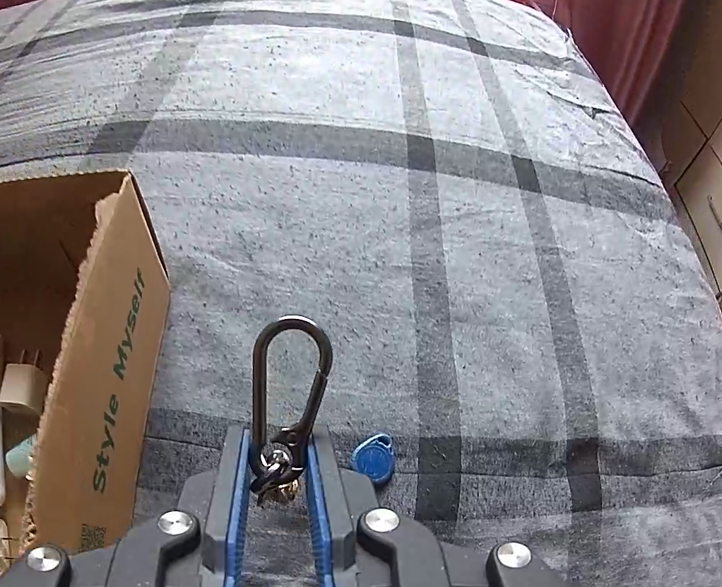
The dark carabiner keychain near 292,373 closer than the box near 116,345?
no
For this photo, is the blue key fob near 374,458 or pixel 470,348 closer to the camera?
blue key fob near 374,458
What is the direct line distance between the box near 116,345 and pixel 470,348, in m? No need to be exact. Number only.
0.23
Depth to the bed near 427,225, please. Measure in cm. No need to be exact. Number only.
36
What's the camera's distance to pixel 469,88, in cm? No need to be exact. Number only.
50
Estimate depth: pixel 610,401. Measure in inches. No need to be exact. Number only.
12
